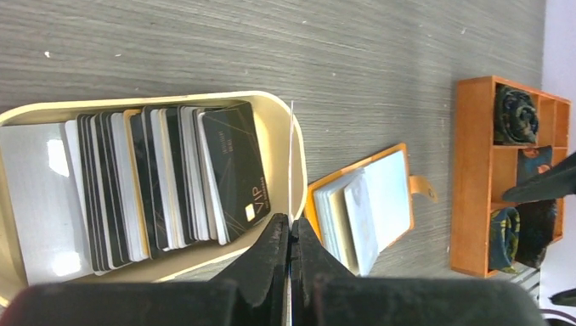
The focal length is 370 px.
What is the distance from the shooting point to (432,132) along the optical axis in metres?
0.46

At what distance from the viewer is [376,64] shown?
0.38m

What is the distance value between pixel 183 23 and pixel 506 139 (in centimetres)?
41.1

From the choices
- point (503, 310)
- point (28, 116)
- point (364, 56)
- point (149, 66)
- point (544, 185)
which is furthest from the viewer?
point (364, 56)

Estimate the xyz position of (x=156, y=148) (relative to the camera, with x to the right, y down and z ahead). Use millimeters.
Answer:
(-76, -8, 215)

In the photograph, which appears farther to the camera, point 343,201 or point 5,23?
point 343,201

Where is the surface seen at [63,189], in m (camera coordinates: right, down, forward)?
(-0.116, 0.014, 0.190)

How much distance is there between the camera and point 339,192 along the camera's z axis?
32.3cm

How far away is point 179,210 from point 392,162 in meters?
0.24

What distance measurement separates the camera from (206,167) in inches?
9.02

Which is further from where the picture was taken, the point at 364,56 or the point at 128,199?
the point at 364,56

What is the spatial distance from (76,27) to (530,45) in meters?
0.73

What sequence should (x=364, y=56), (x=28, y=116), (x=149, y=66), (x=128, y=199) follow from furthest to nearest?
(x=364, y=56), (x=149, y=66), (x=128, y=199), (x=28, y=116)

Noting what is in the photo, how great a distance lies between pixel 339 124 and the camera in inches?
13.80

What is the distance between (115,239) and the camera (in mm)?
203

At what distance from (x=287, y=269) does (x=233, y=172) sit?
0.529 ft

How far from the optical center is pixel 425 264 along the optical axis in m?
0.46

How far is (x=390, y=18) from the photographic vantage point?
0.39 m

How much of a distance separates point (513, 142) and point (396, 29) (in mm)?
212

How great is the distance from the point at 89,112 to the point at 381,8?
309 mm

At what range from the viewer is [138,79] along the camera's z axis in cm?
23.3

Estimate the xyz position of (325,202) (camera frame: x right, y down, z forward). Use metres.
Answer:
(0.033, 0.034, 0.316)

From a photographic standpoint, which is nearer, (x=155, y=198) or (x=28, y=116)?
(x=28, y=116)
